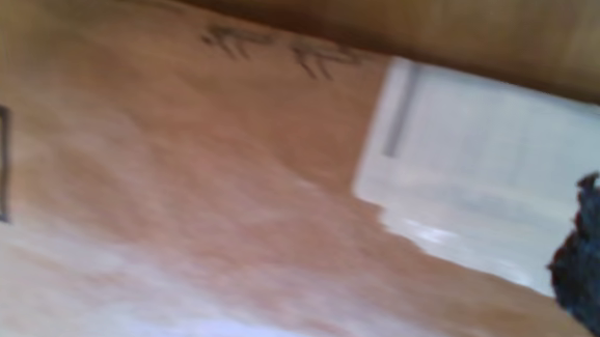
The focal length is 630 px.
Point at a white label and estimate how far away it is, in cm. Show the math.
Pixel: (475, 161)
Edges: (448, 258), (506, 84)
Size in pixels = √((506 − 448)² + (258 − 84)²) = 183 px
Physical size ≈ 4.3 cm
Distance = focal length × physical size / size in pixels = 630 × 4.3 / 183 = 14.8 cm
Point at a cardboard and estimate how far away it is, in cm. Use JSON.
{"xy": [196, 244], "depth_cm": 17.4}
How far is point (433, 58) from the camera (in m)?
0.233
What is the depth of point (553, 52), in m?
0.219
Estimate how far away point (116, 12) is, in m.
0.170
